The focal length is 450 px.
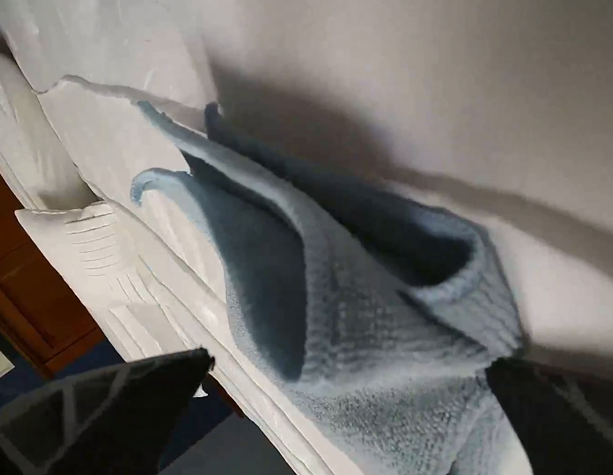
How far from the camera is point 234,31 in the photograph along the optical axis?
124 mm

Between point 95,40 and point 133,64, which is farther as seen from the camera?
point 95,40

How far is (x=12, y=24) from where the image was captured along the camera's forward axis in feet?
2.40

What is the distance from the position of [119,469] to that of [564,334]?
0.09 m

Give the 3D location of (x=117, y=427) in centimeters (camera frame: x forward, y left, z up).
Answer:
(7.9, 3.4, -3.4)

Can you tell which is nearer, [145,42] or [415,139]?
[415,139]

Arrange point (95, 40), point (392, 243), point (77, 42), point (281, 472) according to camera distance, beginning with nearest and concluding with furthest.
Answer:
1. point (392, 243)
2. point (95, 40)
3. point (77, 42)
4. point (281, 472)

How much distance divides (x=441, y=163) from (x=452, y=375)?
49 mm

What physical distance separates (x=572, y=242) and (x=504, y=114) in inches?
0.90

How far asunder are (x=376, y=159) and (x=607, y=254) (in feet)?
0.17

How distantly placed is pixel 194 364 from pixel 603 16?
102 mm

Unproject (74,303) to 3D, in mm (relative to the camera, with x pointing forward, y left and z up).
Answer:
(1994, 1046, -294)

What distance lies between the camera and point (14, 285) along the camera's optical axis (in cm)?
181.1

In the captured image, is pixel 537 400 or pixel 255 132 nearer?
pixel 537 400

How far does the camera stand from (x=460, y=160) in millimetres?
77

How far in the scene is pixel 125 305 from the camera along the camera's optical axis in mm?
1272

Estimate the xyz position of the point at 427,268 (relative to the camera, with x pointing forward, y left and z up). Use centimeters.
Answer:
(9.5, -2.6, -0.7)

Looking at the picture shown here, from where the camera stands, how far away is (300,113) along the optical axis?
0.12 meters

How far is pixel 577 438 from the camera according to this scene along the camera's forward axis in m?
0.07

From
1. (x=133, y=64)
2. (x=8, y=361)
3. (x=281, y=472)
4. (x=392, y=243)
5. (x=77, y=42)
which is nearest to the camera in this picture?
(x=392, y=243)

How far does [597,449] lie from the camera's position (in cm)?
6.5

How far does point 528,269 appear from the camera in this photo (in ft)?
0.25

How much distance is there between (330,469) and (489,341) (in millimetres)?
496
